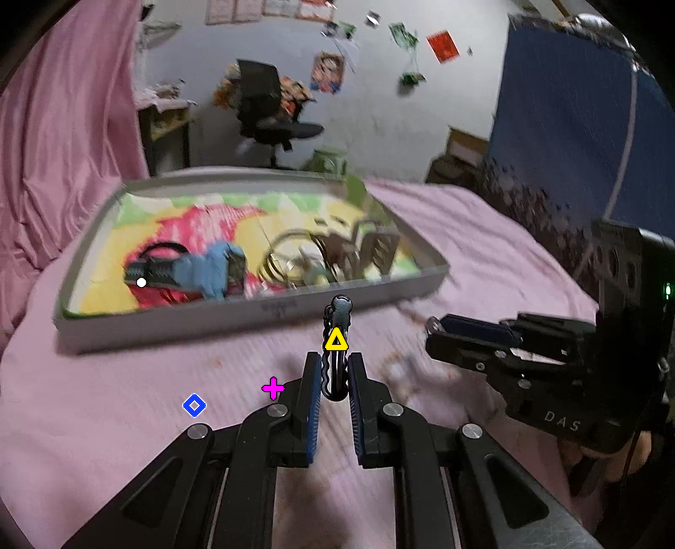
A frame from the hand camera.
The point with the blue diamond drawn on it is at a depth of twelve centimetres.
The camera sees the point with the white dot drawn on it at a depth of sixteen centimetres.
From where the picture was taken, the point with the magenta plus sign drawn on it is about fourteen centimetres away.
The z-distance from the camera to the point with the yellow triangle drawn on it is thirteen centimetres.
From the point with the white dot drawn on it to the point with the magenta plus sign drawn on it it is fourteen centimetres.
